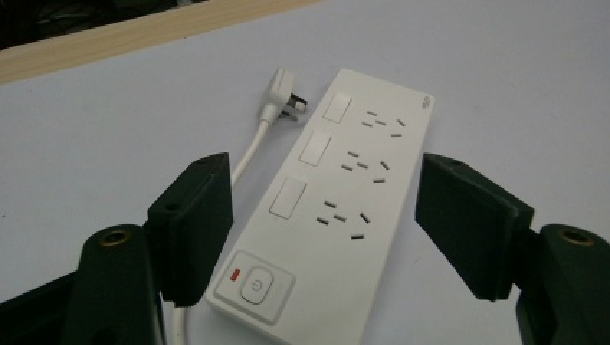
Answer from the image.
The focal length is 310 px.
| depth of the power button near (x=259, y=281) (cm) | 17 |
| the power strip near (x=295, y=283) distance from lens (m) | 0.17 |
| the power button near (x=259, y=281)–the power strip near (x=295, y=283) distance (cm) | 2 |
